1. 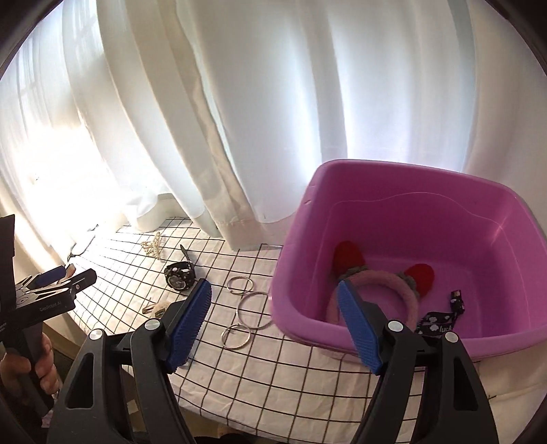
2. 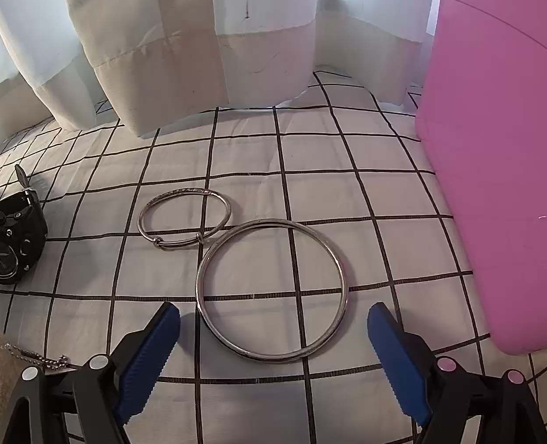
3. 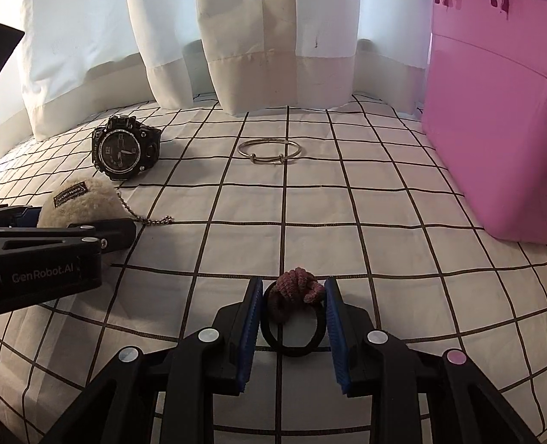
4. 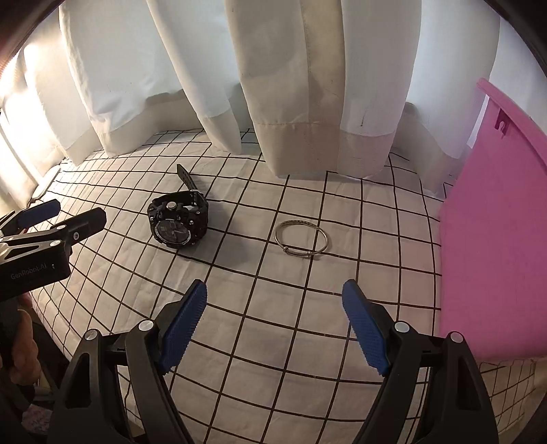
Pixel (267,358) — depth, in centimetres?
around 15.6 cm
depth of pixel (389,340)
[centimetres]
around 6.5 cm
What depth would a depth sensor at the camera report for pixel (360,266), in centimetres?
around 19.4 cm
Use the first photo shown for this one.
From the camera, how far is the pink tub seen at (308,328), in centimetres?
around 12.6 cm
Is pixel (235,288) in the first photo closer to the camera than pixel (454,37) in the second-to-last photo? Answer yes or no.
no
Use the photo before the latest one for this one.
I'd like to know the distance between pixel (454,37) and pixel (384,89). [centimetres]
around 16.9 cm
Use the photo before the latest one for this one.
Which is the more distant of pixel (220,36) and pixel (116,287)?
pixel (220,36)
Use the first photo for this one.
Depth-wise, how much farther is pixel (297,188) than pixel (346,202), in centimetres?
around 7.5 cm
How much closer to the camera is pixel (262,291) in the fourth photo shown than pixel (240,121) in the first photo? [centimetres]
9.0 cm
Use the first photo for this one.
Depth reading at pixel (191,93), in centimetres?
around 26.0 cm
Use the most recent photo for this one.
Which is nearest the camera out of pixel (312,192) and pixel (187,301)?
pixel (187,301)
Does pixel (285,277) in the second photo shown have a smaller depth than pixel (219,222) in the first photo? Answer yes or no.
yes
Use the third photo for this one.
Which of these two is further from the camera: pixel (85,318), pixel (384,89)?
pixel (384,89)
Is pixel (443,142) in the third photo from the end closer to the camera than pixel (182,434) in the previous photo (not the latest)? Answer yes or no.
no
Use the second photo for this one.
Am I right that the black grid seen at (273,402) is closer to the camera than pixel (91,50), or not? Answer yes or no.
yes
